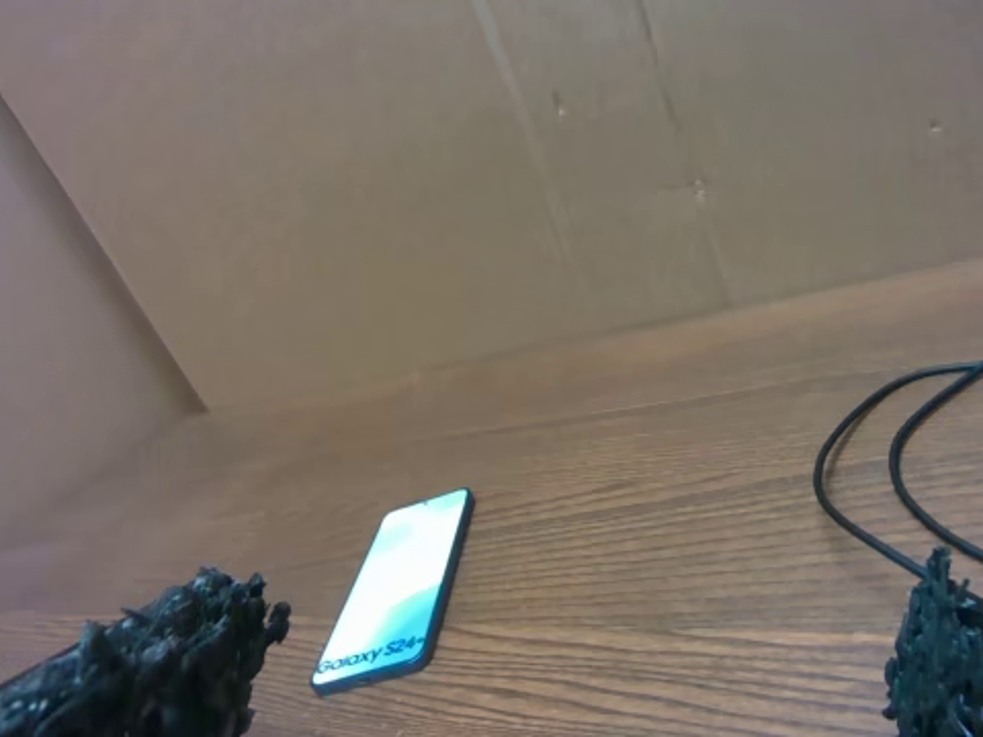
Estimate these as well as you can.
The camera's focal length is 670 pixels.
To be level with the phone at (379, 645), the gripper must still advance 20.9 centimeters.
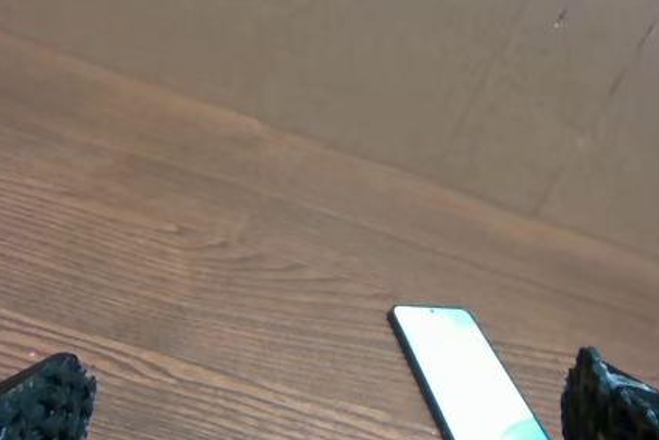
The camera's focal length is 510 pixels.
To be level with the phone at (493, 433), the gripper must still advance 15.1 centimeters.
